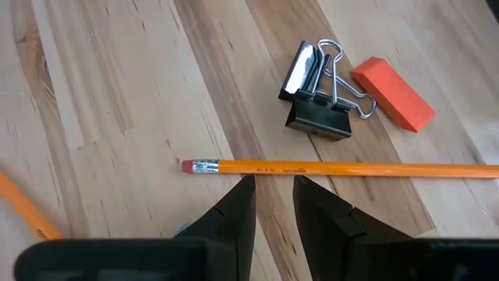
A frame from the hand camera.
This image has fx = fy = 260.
Input: Looking at this frame, how far are the fingertips from the black binder clip near (316,93)? Reply in plain English.
Output: 6.2 centimeters from the fingertips.
Input: If you want to line up with the orange eraser near (393,92), is it a left or a right move? Reply in plain English.
Output: That's right.
Input: Along the gripper's pointing direction, how far is the fingertip plane from the orange eraser near (393,92)? Reply in plain English.
Output: I'd say 5.1 centimeters.
